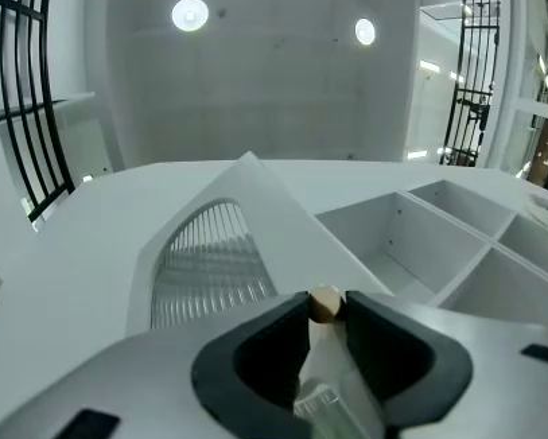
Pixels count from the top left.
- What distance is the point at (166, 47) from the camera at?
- The camera is 2846 millimeters from the point at (166, 47).
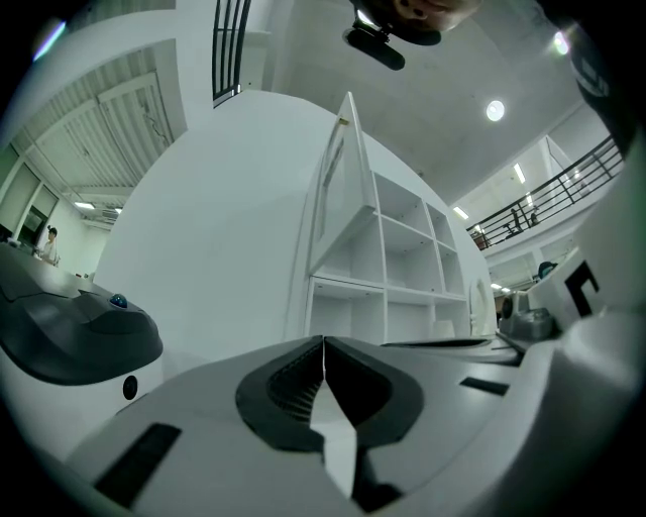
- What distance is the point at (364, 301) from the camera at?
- The camera is 596 millimeters from the point at (364, 301).
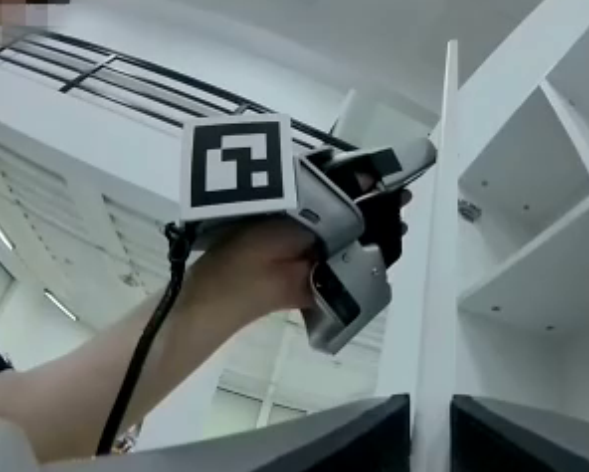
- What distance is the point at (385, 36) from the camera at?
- The camera is 3694 millimeters from the point at (385, 36).
